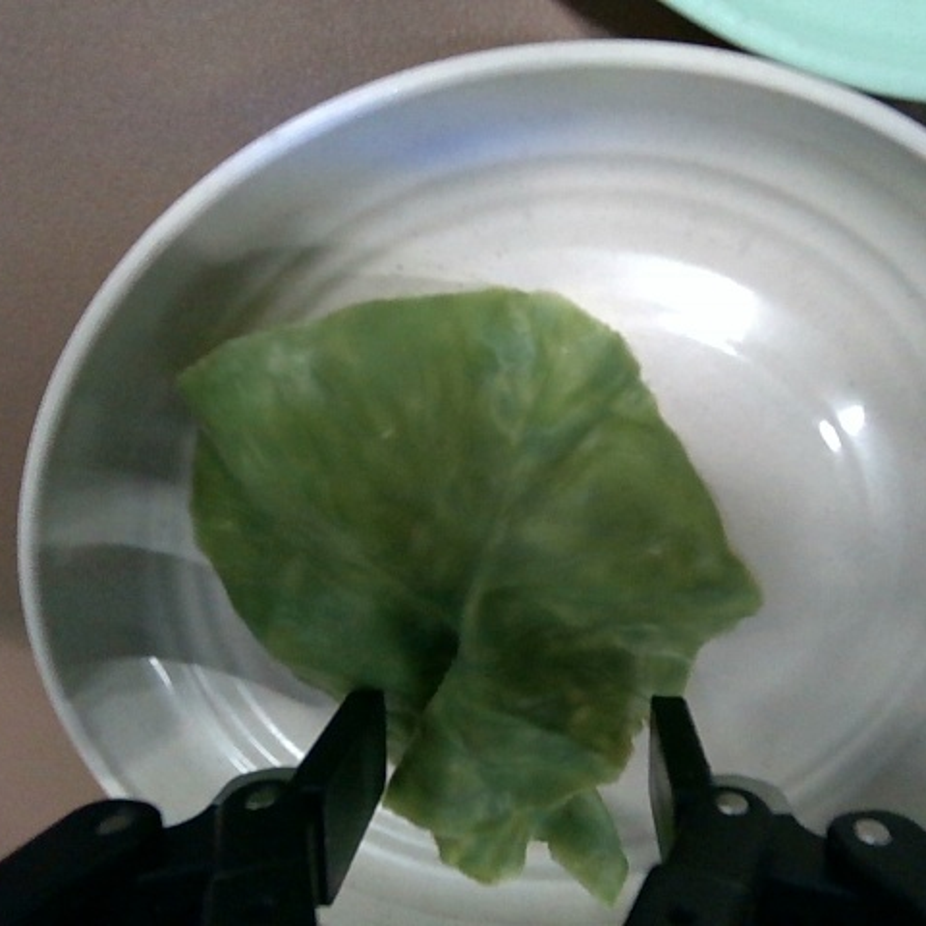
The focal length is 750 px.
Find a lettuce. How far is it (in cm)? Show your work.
Location: (452, 560)
Edges: (309, 682), (693, 467)
Span in the image = √((693 − 309)² + (682 − 467)²) = 440 px
Real span ≈ 8.5 cm
Depth = focal length × real span ÷ span in the image = 750 × 8.5 ÷ 440 = 14.5 cm
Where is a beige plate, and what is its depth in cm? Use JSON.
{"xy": [905, 386], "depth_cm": 14.2}
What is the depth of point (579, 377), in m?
0.13
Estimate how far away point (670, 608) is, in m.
0.14
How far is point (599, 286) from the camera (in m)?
0.13
